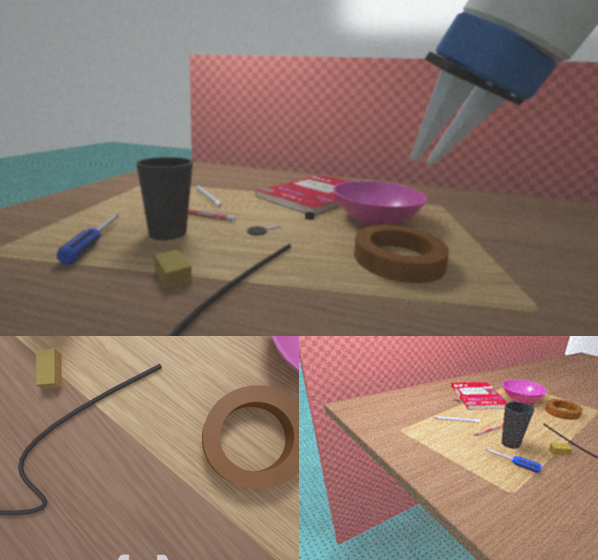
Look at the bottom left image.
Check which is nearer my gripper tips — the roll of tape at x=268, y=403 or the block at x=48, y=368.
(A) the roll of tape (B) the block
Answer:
(A) the roll of tape
